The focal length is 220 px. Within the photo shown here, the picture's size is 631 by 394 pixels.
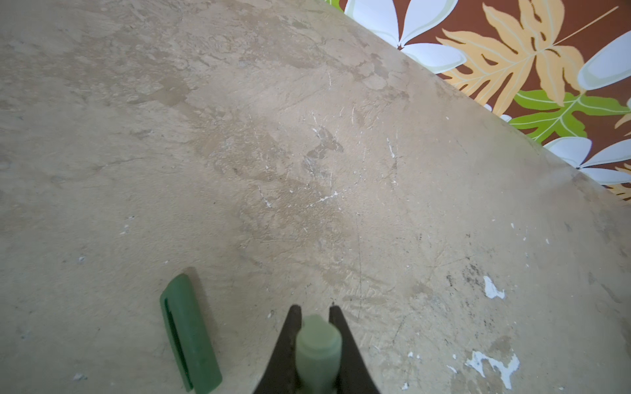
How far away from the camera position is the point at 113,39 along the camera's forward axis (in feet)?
0.592

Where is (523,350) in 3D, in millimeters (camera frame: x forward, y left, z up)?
(214, -203, -142)

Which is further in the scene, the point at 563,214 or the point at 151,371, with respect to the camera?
the point at 563,214

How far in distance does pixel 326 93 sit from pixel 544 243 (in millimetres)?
354

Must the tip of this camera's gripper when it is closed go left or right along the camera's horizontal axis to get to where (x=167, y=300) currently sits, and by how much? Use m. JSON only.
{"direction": "left", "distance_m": 0.080}

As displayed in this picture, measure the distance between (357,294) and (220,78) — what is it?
215 mm

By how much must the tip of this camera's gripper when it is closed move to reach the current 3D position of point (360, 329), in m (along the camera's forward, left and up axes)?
(0.069, -0.035, -0.042)

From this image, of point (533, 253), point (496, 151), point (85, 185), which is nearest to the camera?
point (85, 185)

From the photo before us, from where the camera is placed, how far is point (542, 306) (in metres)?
0.251

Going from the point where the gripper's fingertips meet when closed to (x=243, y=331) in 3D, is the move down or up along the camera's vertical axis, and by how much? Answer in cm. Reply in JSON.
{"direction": "down", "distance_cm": 2.7}

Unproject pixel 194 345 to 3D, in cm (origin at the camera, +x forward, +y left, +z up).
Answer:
(11.7, 6.3, -7.5)

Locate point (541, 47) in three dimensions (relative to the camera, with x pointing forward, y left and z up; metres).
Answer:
(0.356, -0.367, 0.223)

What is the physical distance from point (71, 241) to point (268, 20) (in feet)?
0.911

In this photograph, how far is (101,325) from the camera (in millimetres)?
114

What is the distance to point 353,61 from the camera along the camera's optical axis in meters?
0.304

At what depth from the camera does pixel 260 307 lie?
144 millimetres

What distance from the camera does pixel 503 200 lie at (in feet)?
1.011

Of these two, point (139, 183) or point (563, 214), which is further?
point (563, 214)

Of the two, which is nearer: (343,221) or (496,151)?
(343,221)

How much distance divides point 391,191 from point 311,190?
0.092 metres

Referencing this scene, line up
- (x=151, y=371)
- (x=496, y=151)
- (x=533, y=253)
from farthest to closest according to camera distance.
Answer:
(x=496, y=151)
(x=533, y=253)
(x=151, y=371)

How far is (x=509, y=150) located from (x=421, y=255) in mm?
311

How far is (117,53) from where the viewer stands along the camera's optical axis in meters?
0.177

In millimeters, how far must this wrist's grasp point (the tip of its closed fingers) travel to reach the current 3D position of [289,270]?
69

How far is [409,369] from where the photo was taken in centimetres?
16.5

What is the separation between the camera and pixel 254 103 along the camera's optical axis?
209mm

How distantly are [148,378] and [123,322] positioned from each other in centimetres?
3.0
